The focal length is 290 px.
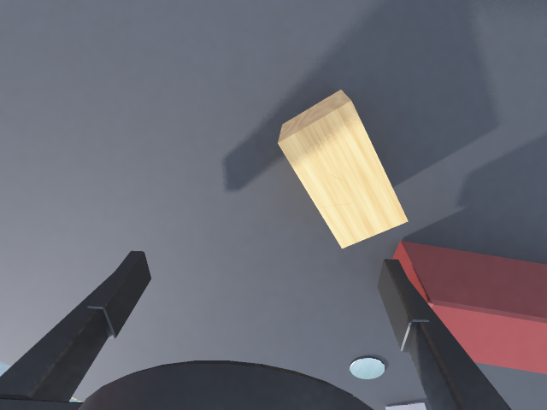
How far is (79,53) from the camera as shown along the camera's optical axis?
11.9 cm

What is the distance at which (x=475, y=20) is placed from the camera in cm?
10.3

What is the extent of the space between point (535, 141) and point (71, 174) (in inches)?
8.38

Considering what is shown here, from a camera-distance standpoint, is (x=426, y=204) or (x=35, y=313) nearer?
(x=426, y=204)

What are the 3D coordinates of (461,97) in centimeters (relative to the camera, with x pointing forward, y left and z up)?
(11.5, -7.5, 4.3)

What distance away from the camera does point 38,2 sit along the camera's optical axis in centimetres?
11.2

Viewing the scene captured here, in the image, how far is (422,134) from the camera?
4.85 inches

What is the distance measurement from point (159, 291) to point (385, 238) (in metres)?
0.138

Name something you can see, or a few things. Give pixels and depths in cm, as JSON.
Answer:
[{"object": "block", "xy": [484, 302], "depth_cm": 11.6}, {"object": "coin", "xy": [367, 367], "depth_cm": 19.7}]

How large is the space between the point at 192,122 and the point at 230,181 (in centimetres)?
3.2

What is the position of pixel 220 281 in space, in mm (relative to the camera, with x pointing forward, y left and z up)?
(173, 31, -46)

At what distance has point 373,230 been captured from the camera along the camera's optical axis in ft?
0.377

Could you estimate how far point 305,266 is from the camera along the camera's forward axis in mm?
162

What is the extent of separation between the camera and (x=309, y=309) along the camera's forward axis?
0.585ft

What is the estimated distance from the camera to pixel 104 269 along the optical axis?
17.6 cm

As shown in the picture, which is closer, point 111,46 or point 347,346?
point 111,46

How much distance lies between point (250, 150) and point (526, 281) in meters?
0.139

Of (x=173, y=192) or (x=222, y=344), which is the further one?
(x=222, y=344)
